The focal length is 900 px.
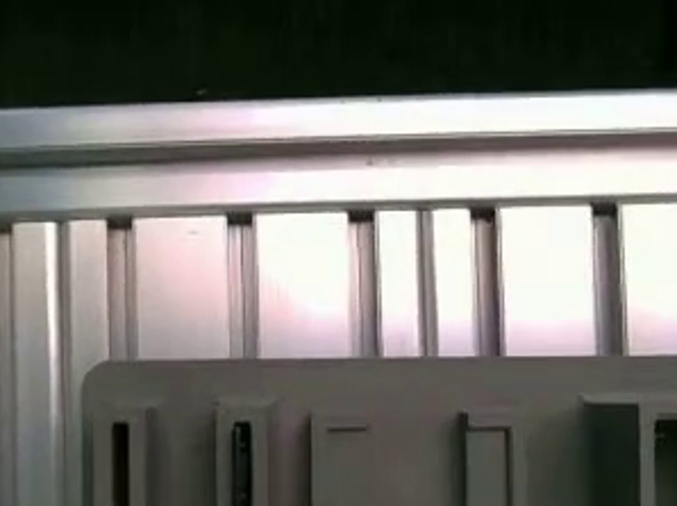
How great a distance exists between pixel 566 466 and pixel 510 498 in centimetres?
2.5

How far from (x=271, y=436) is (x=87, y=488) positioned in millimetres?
62

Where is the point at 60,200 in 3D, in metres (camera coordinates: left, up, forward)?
(0.091, 0.017, 0.293)

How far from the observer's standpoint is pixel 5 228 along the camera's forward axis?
29.3 cm

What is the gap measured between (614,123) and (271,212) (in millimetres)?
116

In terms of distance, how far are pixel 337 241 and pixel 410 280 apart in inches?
1.06

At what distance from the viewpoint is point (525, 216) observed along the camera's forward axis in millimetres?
306

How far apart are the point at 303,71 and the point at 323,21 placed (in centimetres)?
6.7

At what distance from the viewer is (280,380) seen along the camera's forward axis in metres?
0.283

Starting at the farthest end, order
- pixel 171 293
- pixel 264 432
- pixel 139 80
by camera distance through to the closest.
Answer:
pixel 139 80, pixel 171 293, pixel 264 432

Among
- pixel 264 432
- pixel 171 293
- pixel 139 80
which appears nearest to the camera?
pixel 264 432

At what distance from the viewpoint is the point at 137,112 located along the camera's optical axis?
299 millimetres

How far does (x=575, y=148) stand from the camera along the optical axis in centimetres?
31.0

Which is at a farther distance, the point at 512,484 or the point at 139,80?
the point at 139,80

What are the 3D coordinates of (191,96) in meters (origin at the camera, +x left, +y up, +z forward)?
(0.179, 0.189, 1.114)

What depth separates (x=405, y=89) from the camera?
1.135 m

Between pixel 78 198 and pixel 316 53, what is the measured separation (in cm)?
86.9

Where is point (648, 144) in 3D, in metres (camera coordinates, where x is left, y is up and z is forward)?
(-0.101, 0.035, 0.312)

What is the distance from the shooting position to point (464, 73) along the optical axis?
1142mm

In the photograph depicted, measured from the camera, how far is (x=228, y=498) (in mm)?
255

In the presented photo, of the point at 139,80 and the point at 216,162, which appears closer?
the point at 216,162

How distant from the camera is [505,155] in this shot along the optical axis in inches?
12.11

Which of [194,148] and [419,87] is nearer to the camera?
[194,148]
